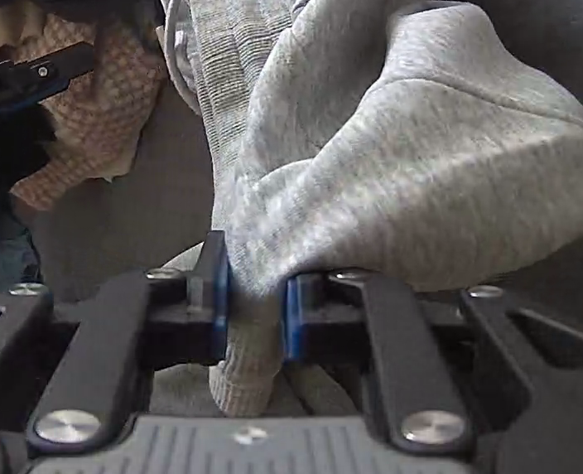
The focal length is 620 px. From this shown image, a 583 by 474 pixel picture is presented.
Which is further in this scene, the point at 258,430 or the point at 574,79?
the point at 574,79

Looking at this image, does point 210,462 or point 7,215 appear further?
point 7,215

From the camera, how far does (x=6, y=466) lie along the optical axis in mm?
55

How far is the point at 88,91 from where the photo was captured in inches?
20.71

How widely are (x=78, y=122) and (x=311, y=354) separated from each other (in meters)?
0.482

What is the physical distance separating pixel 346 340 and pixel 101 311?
3.8cm

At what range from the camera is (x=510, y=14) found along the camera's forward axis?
312mm

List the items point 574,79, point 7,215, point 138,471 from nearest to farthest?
1. point 138,471
2. point 574,79
3. point 7,215

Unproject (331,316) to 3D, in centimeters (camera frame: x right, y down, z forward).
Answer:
(0.7, 1.3, 10.1)

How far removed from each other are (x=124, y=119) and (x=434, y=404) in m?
0.521

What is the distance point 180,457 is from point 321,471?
14 mm

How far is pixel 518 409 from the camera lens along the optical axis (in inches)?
2.80

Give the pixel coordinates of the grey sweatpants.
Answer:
[373, 87]

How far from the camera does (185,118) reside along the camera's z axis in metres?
0.538

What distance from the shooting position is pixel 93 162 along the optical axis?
1.871ft

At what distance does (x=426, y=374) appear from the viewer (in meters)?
0.074

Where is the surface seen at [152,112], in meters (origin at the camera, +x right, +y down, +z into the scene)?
(-0.132, -0.117, 0.574)

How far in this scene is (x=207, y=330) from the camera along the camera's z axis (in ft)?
0.313
